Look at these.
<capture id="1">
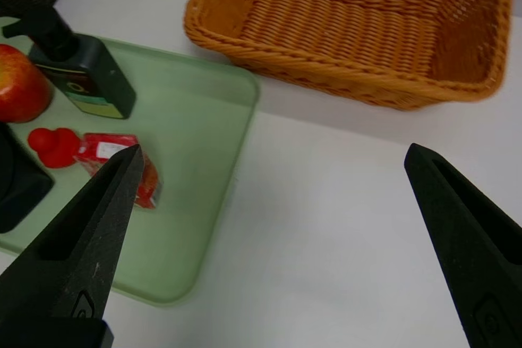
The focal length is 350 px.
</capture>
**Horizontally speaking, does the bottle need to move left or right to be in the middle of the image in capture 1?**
Right

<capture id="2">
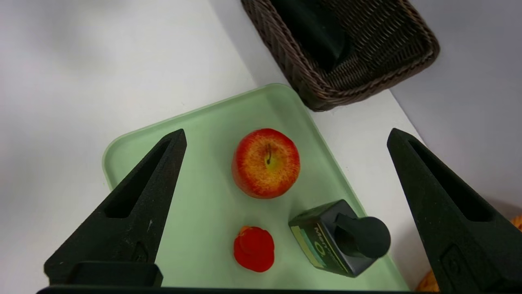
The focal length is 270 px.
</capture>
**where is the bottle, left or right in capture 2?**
Right

